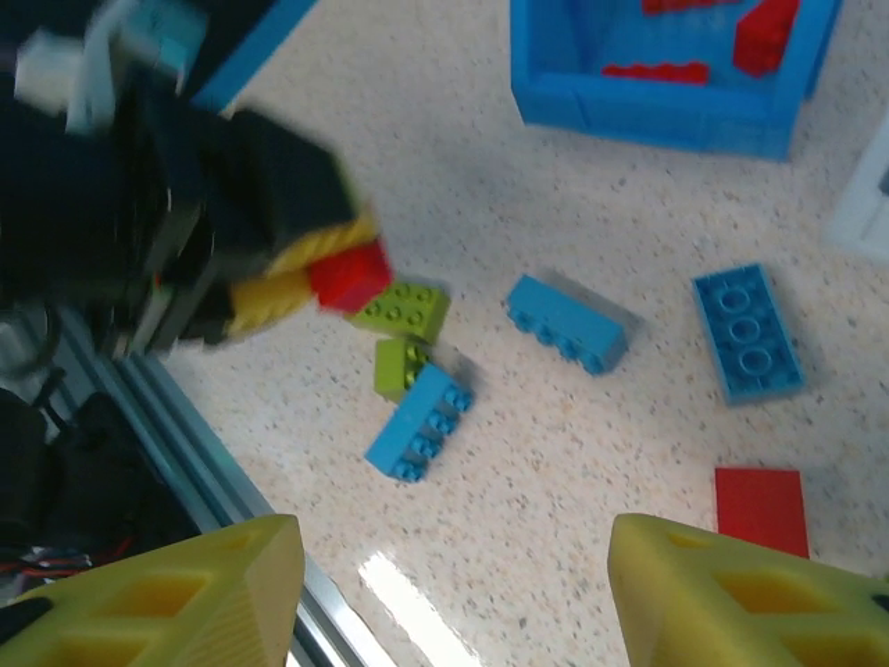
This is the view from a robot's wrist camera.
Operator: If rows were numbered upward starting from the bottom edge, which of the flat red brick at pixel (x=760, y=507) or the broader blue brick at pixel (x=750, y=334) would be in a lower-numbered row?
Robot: the flat red brick
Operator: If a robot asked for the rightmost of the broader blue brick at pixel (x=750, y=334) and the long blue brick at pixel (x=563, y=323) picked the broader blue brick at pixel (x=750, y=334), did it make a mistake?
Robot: no
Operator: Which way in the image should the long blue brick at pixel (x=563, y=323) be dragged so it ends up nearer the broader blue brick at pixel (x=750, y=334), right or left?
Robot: right
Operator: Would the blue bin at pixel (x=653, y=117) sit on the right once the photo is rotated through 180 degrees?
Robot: no
